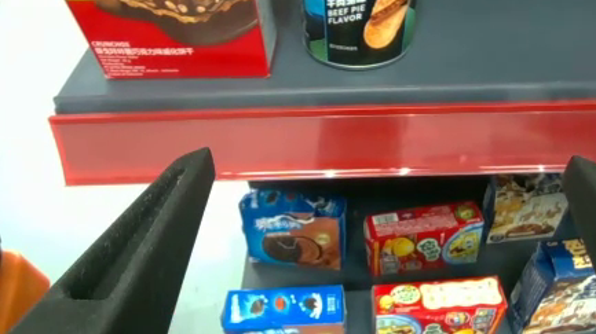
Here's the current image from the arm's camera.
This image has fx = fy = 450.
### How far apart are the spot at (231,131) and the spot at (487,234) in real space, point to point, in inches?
17.9 in

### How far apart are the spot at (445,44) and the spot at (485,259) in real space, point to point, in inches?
15.9 in

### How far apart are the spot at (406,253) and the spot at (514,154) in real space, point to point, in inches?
13.4 in

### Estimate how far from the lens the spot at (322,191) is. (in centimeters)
58.3 cm

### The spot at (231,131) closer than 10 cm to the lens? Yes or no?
No

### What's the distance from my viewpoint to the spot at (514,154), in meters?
0.243 m

